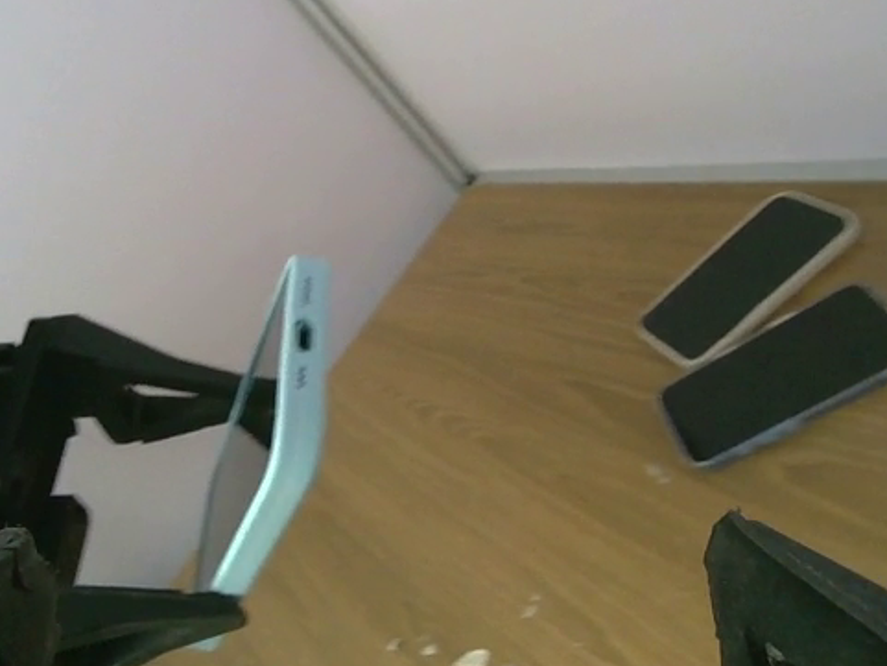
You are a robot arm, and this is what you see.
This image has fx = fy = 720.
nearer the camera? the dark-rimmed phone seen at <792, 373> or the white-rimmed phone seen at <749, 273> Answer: The dark-rimmed phone is closer.
